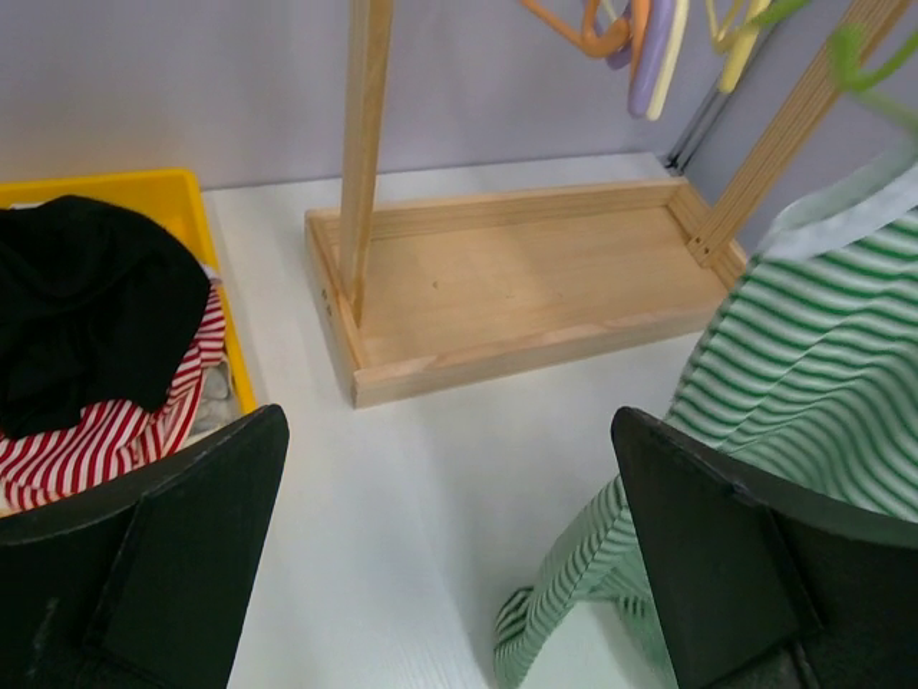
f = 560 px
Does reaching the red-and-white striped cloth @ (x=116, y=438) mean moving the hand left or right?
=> left
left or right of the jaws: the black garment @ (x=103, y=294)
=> left
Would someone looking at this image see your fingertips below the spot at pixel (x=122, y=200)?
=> yes
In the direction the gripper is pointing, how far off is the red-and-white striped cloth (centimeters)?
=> 13.0
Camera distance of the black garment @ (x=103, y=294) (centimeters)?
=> 41.0
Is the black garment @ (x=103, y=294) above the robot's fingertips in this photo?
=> yes
